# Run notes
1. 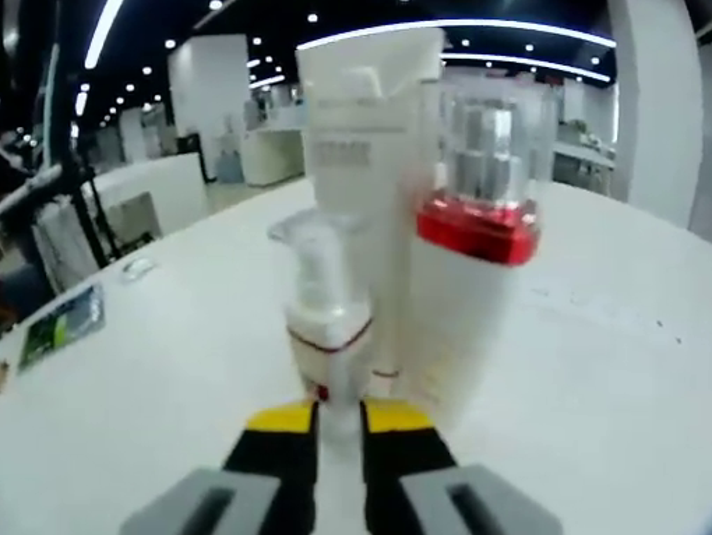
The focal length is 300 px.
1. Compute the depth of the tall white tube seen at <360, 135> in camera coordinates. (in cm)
9.1
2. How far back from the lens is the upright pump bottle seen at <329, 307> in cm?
9.8
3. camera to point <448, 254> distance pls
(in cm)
8.1
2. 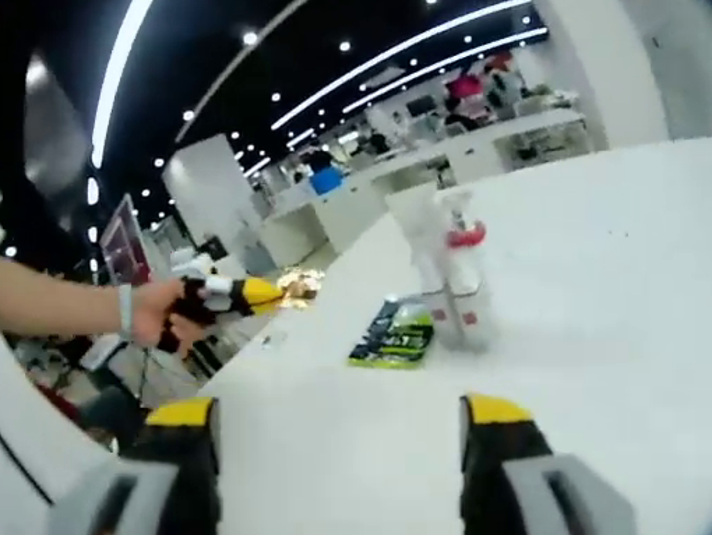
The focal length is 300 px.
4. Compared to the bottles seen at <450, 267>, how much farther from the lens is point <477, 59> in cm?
409.8
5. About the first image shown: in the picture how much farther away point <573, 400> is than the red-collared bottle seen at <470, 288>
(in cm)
6.4
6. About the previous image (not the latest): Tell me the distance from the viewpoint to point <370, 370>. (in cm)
11.9
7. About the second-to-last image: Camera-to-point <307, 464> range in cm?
6.8
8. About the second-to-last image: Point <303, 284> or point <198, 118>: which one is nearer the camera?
point <303, 284>
